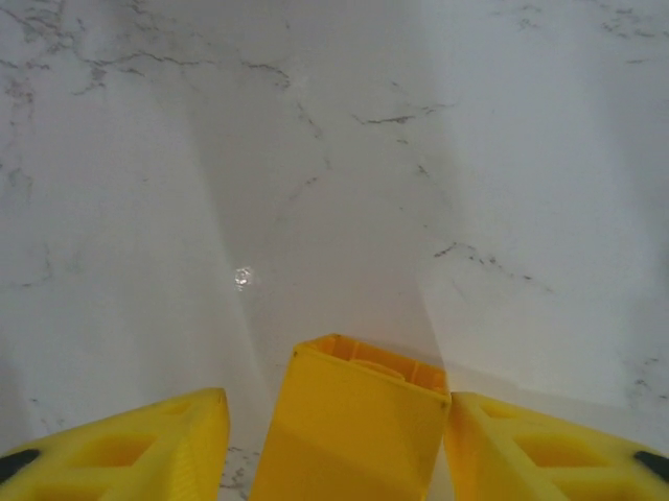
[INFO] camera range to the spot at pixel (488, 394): 10.1 centimetres
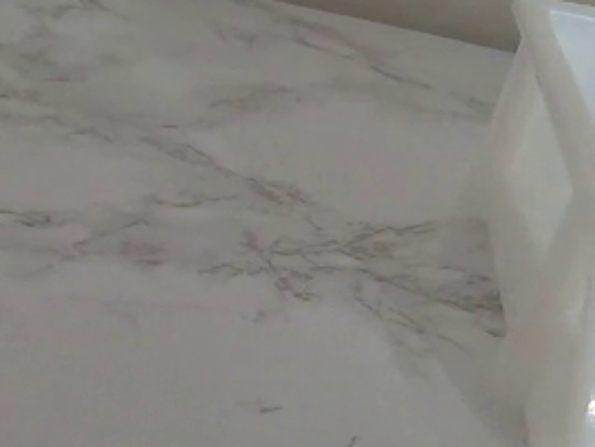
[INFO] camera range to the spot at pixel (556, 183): 25.7 centimetres
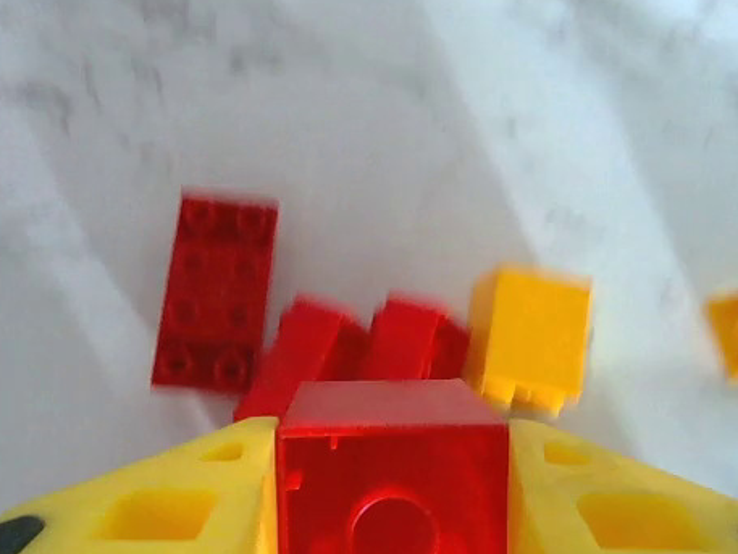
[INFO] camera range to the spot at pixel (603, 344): 23.3 centimetres
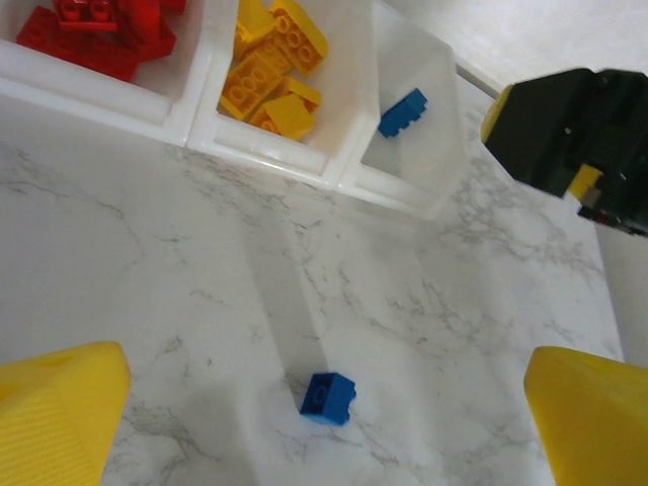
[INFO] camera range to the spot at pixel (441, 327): 39.3 centimetres
